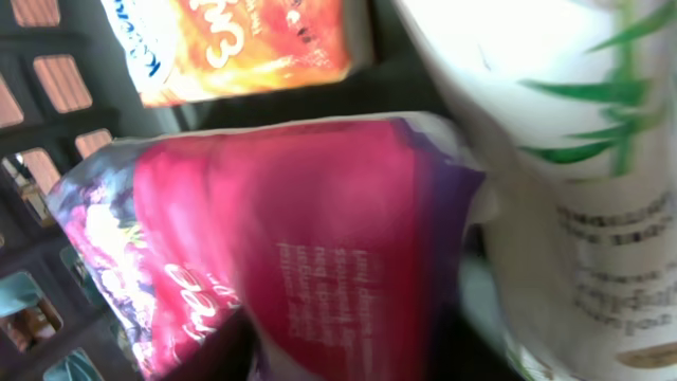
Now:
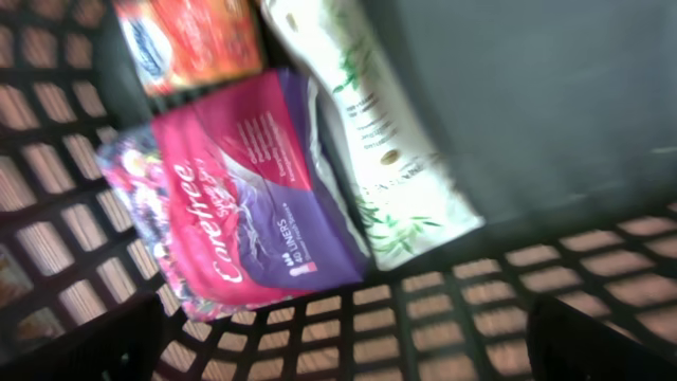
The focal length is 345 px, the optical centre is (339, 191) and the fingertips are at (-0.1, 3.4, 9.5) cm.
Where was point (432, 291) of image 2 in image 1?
out of view
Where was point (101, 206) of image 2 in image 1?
[66, 269]
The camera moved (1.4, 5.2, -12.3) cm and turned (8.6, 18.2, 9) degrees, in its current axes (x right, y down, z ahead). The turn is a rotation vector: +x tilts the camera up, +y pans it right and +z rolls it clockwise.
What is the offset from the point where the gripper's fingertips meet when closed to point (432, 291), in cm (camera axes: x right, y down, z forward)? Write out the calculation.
Same point in image 1: out of view, so can't triangulate
Depth by eye ≈ 23.0 cm
Right of the camera = (x - centre x) × depth / focal length = (432 - 339) × 23.0 / 345 = 6.2 cm
Down from the camera = (y - centre y) × depth / focal length = (291 - 191) × 23.0 / 345 = 6.7 cm
From the fingertips = (right, down, depth) - fingertips = (6.2, 6.7, 23.0) - (-0.1, 3.4, 9.5) = (6.3, 3.3, 13.5) cm
Would closing now pinch that exact spot? no
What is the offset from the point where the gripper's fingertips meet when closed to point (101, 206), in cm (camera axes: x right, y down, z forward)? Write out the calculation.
Same point in image 1: (66, 269)
Lens distortion: small
Corrected for the turn = (66, 269) rotated by (-8.6, -18.2, -9) degrees = (-186, 451)
Parallax in x = -186 - 101 = -287 px
Pixels from centre = -186 - 339 = -525 px
Depth = (focal length × move right - pixels from centre × move ahead) / parallax = (345 × 1.4 - (-525) × (-12.3)) / (-287) = (483 - 6457.5) / (-287) = -5974.5 / (-287) = 20.8 cm
Right of the camera ≈ -14.6 cm
Down from the camera ≈ 0.9 cm
From the fingertips = (right, down, depth) - fingertips = (-14.6, 0.9, 20.8) - (-0.1, 3.4, 9.5) = (-14.5, -2.5, 11.3) cm
Would closing now pinch that exact spot? no
